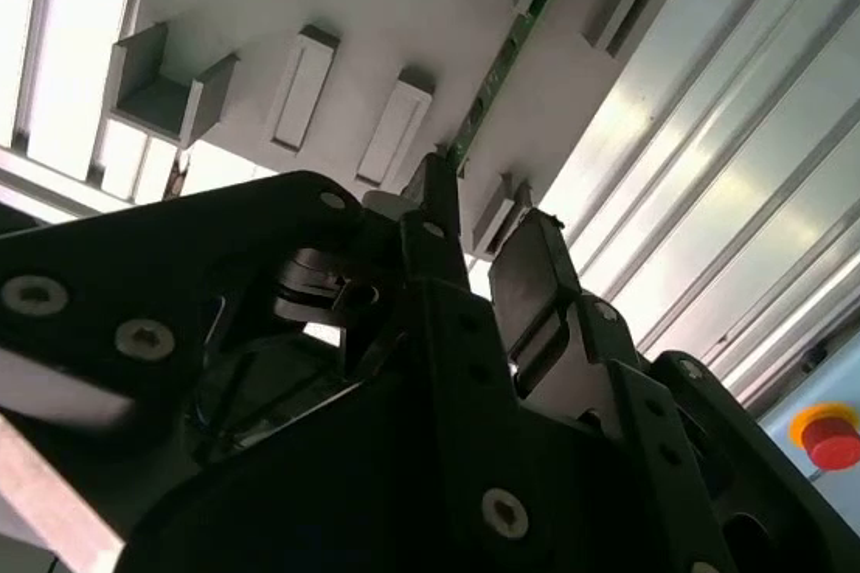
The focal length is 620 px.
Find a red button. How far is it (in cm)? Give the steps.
Location: (834, 444)
Opposite edges: (821, 418), (846, 468)
Apparent size = √((846 - 821)² + (468 - 418)²) = 56 px
Actual size ≈ 2.9 cm
Depth = focal length · actual size / apparent size = 620 · 2.9 / 56 = 32.1 cm
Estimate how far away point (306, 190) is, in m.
0.11
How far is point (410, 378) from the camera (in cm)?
8.7
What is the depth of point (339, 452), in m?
0.07
